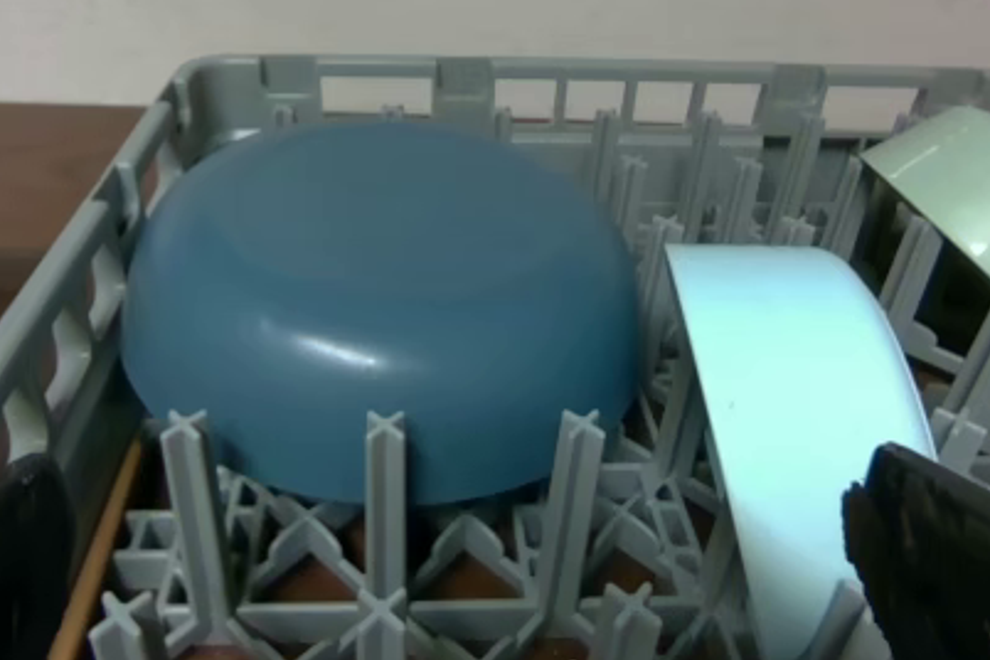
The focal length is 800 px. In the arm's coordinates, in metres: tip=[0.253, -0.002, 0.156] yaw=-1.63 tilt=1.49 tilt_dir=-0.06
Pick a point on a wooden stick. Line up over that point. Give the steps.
Wooden stick: pixel (97, 562)
Where the gripper would land: below the picture
Error right in the picture ≈ -0.110 m
Error up in the picture ≈ 0.102 m
Picture right, in the arm's axes = (cos(yaw), sin(yaw)) = (cos(-1.63), sin(-1.63)) = (-0.059, -0.998)
Picture up, in the arm's axes = (-sin(yaw), cos(yaw)) = (0.998, -0.059)
Move = error right × picture right + error up × picture up = -0.110 × (-0.059, -0.998) + 0.102 × (0.998, -0.059) = (0.108, 0.104) m
Target = tip + move = (0.253, -0.002) + (0.108, 0.104) = (0.361, 0.102) m
Distance to move = √(0.108² + 0.104²) = 0.150 m
Lined up before moving (within 0.02 m)? 0.150 ≥ 0.02, so no
